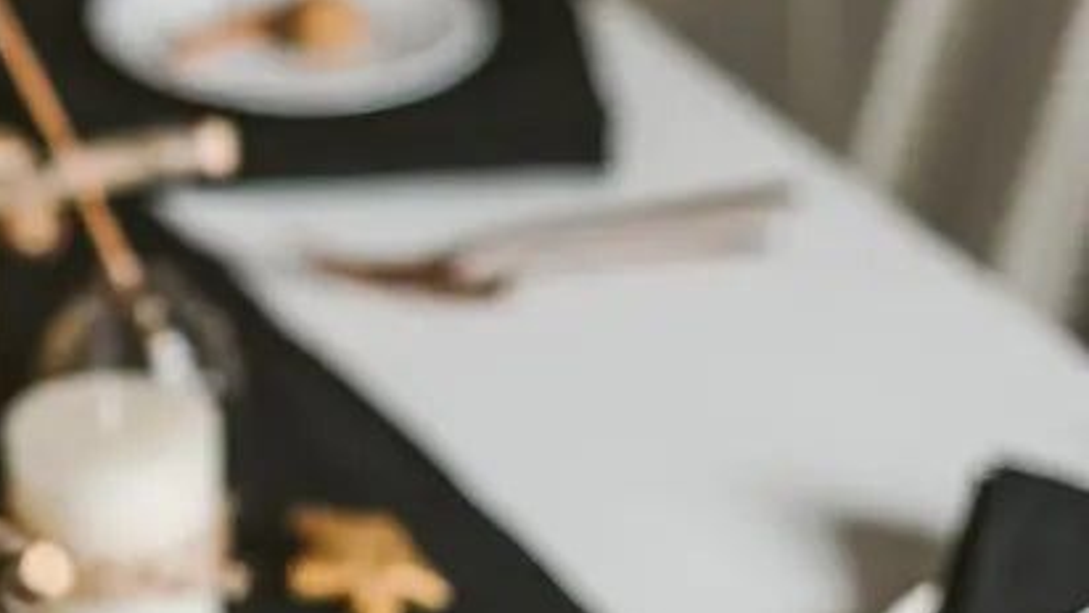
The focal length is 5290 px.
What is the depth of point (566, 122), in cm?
177.3
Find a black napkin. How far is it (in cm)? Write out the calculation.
Position in the image: (379, 141)
Endpoints: (25, 22), (601, 104)
Size in pixels = √((601 − 25)² + (104 − 22)²) = 582 px
Actual size ≈ 19.8 cm
Distance = focal length × actual size ÷ size in pixels = 5290 × 19.8 ÷ 582 = 180.0 cm
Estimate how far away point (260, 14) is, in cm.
185.3
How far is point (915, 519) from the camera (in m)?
1.58
